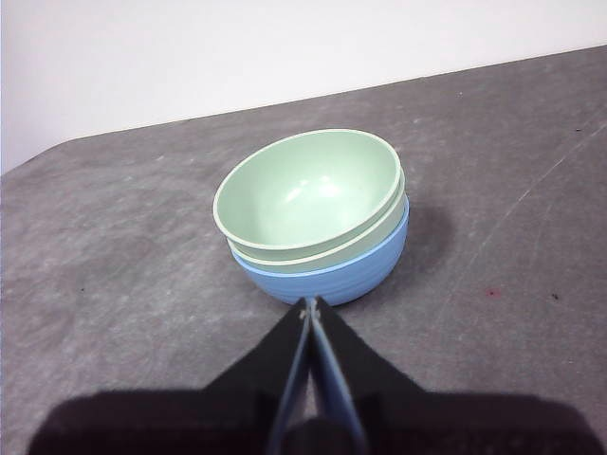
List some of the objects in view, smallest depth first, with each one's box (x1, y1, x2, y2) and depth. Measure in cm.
1. light green bowl: [228, 172, 407, 273]; 26.6 cm
2. blue bowl: [232, 199, 409, 305]; 27.3 cm
3. light green bowl: [213, 129, 401, 261]; 38.7 cm

